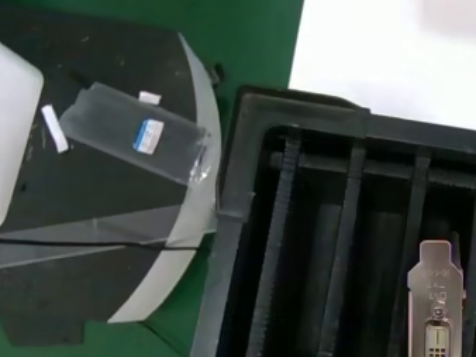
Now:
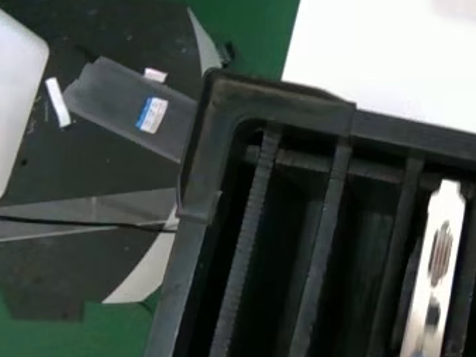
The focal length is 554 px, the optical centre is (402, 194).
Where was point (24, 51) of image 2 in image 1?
[20, 80]
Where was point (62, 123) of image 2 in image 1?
[60, 149]
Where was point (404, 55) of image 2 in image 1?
[400, 66]
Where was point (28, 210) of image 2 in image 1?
[32, 235]
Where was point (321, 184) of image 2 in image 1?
[339, 183]
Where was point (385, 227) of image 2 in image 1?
[392, 223]
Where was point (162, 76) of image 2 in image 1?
[156, 99]
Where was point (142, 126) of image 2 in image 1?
[140, 147]
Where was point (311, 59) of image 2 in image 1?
[314, 74]
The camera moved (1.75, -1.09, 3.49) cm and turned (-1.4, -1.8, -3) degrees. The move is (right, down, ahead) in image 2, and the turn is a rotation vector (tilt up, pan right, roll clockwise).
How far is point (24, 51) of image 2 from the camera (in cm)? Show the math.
In image 1: (20, 80)
Lens distortion: too large to triangulate
Depth ≈ 83.8 cm
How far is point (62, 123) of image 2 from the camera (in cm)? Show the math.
In image 1: (60, 149)
Lens distortion: too large to triangulate
Depth ≈ 87.7 cm
